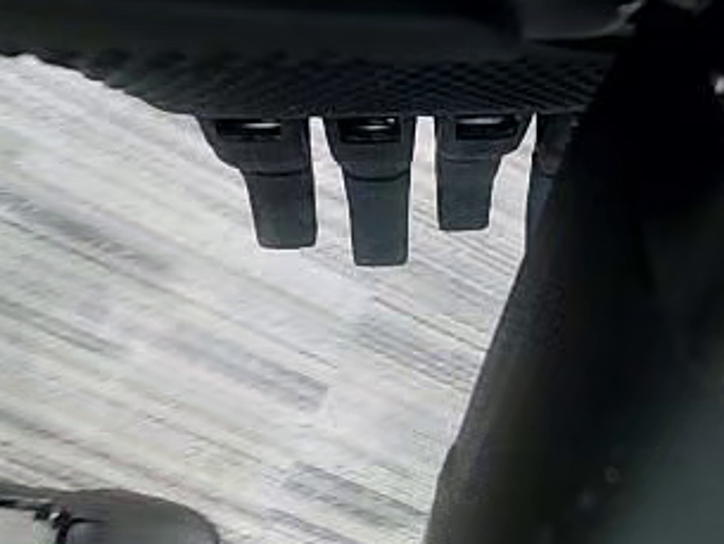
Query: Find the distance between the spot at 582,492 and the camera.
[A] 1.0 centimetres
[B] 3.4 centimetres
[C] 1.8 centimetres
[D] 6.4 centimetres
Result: [D]
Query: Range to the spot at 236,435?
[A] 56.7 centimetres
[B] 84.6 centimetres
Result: [A]
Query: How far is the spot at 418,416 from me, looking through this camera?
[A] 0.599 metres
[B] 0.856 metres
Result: [A]
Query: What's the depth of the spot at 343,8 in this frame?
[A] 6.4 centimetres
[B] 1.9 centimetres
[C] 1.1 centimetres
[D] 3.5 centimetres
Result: [A]
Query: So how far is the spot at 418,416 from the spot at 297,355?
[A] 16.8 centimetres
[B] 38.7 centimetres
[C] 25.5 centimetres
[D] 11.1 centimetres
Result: [D]
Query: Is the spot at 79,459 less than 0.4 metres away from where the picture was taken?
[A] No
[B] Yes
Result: [A]
